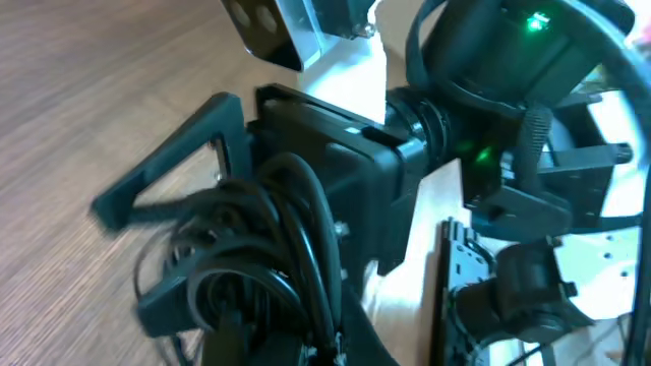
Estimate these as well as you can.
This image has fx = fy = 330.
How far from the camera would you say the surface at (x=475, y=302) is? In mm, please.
373 mm
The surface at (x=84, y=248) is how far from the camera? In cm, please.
28.8 cm
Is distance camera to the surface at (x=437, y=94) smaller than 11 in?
Yes
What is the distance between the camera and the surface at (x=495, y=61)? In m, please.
0.144 m
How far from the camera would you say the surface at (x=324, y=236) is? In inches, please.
3.3 in
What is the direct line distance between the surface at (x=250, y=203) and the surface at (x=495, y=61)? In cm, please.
12.3 cm
